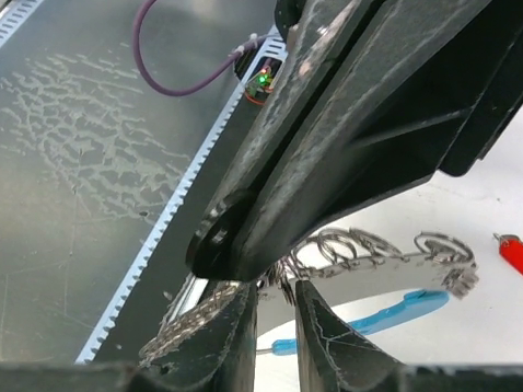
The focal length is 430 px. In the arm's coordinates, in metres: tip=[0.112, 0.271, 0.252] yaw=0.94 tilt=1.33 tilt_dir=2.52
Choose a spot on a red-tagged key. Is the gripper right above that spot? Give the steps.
Red-tagged key: at (512, 249)
Where the gripper would land: (276, 288)
Error right in the image ≈ 0.212 m
Error up in the image ≈ 0.114 m
Image right, in the arm's axes = (cos(yaw), sin(yaw)) = (cos(0.94), sin(0.94)) = (0.590, 0.808)
Image up, in the arm's axes = (-sin(yaw), cos(yaw)) = (-0.808, 0.590)
Move = error right * image right + error up * image up = 0.212 * (0.590, 0.808) + 0.114 * (-0.808, 0.590) = (0.033, 0.239) m
New position = tip + move = (0.112, 0.271) + (0.033, 0.239) = (0.145, 0.510) m
Length of the move = sqrt(0.033^2 + 0.239^2) = 0.241 m
Lined up (within 0.02 m)? 0.241 >= 0.02, so no
